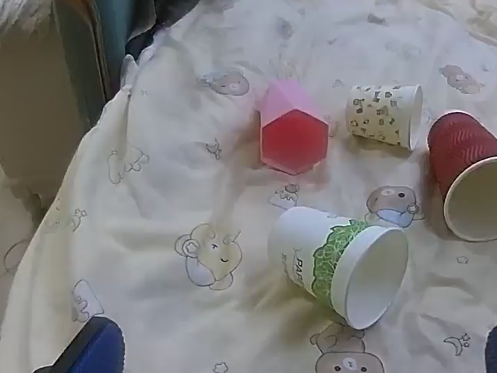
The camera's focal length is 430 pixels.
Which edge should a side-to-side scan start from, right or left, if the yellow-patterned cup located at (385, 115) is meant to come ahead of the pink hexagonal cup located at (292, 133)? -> Right.
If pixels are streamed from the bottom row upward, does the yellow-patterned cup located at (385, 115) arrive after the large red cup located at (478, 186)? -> Yes.
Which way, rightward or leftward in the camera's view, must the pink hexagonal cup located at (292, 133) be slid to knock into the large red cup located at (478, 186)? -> Rightward.
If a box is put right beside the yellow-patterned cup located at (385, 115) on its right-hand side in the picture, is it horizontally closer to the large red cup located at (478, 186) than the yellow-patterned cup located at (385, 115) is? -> Yes.
